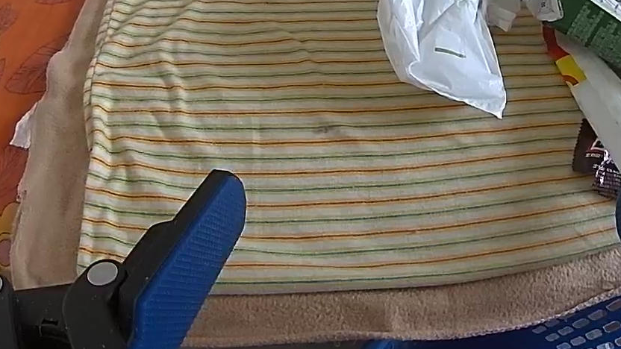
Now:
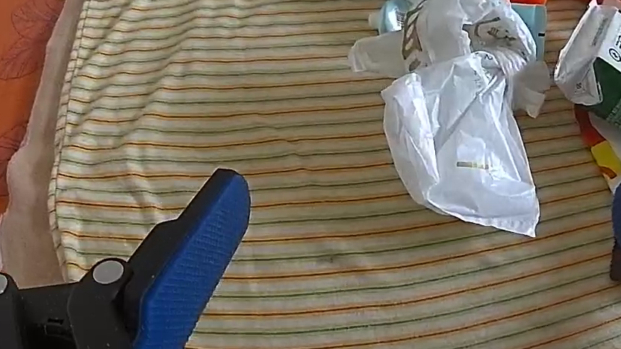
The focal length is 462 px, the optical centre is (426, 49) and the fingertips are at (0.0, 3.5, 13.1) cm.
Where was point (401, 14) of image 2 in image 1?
out of view
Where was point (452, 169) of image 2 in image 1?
[431, 53]
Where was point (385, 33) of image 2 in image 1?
out of view
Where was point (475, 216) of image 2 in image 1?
[448, 92]
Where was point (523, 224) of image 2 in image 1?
[491, 106]
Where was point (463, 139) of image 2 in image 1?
[441, 32]
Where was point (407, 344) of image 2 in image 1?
[385, 205]
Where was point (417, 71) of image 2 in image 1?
out of view
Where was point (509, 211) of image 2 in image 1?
[479, 94]
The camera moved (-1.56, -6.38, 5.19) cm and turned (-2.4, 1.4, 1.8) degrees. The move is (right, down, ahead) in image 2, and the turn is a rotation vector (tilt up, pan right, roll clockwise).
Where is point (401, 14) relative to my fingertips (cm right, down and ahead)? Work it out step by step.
Match in image 1: out of view, so can't triangulate
Depth ≈ 28.1 cm
Right of the camera = (x - centre x) · depth / focal length = (401 - 426) · 28.1 / 462 = -1.5 cm
Down from the camera = (y - centre y) · depth / focal length = (14 - 49) · 28.1 / 462 = -2.1 cm
From the fingertips = (right, down, depth) - fingertips = (-1.5, -2.1, 28.1) - (0.0, 3.5, 13.1) = (-1.5, -5.6, 15.0) cm
Between the fingers? no
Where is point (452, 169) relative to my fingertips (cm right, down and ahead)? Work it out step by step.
Match in image 1: (431, 53)
Lens distortion: small
Without the rotation = (431, 53) rotated by (2.4, -1.4, -1.8) degrees = (420, 34)
Parallax in y = 34 - 169 = -135 px
Pixels from centre = 34 - 49 = -15 px
Depth = (focal length · move down - pixels from centre · move ahead) / parallax = (462 · (-6.38) - (-15) · 5.19) / (-135) = (-2947.56 - (-77.85)) / (-135) = -2869.71 / (-135) = 21.3 cm
Right of the camera ≈ 1.3 cm
Down from the camera ≈ 5.7 cm
From the fingertips = (right, down, depth) - fingertips = (1.3, 5.7, 21.3) - (0.0, 3.5, 13.1) = (1.3, 2.2, 8.2) cm
Between the fingers? no
